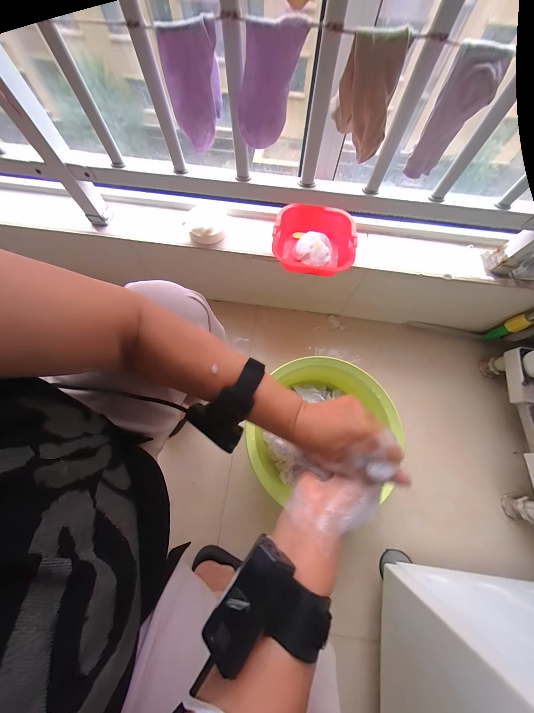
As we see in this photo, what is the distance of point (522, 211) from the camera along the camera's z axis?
437mm

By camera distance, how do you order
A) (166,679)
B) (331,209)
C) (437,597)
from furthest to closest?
(331,209), (437,597), (166,679)

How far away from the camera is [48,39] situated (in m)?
0.328

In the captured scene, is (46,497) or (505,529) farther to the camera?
(505,529)

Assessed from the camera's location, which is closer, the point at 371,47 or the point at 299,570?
the point at 299,570

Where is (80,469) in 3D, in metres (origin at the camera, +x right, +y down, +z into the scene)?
(-0.145, 0.087, 0.179)

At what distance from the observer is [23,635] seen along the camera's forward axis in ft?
0.410

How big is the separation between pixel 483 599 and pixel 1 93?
3.863 ft

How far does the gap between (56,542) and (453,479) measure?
0.817 meters

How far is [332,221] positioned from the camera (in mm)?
555

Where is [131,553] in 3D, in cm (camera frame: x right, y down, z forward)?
(-11.0, 16.0, 18.8)

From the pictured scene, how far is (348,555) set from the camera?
1.883 ft

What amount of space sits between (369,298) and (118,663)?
75.1 centimetres

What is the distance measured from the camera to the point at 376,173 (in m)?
0.413

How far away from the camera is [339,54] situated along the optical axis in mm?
291

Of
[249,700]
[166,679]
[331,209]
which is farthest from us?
[331,209]

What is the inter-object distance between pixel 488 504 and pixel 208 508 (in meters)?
0.708

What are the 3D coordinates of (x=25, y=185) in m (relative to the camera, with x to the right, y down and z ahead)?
(-0.640, -0.453, 0.613)

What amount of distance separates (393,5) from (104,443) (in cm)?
67.8

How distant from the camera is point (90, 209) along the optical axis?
0.549m

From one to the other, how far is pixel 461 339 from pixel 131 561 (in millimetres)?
956

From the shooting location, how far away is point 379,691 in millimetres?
442

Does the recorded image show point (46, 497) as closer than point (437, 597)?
Yes
